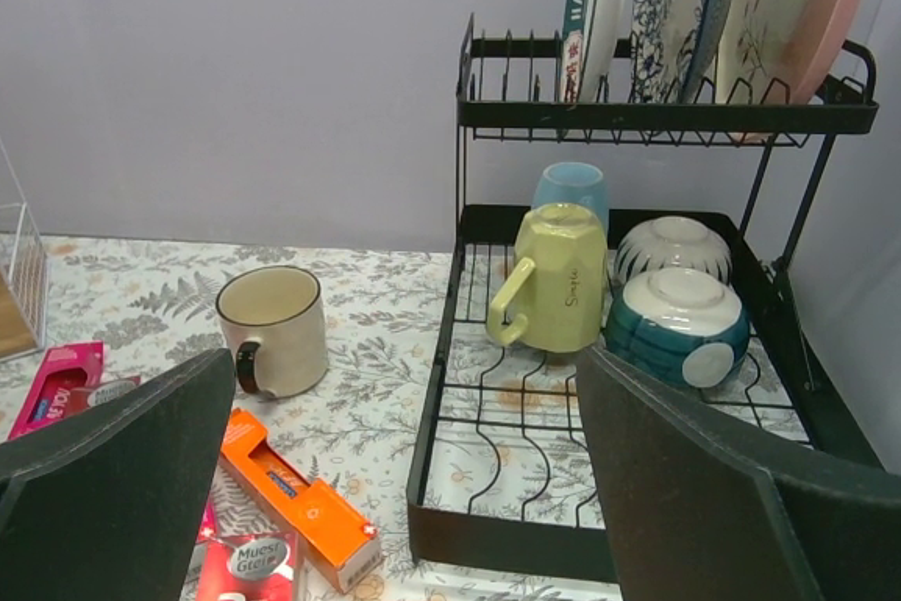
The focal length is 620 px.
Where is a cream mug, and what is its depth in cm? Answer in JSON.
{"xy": [267, 336], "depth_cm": 49.1}
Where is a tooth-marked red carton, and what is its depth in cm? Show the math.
Pixel: (249, 581)
Edges: (197, 592), (299, 592)
Size in the image = 299 − 197 = 102 px
True size ≈ 5.9 cm
Distance from the camera = focal length × true size / size in the image = 620 × 5.9 / 102 = 35.9 cm
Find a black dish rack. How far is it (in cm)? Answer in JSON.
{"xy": [548, 531], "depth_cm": 34.7}
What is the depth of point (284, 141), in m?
0.71
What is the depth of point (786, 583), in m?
0.07
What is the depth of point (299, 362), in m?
0.52
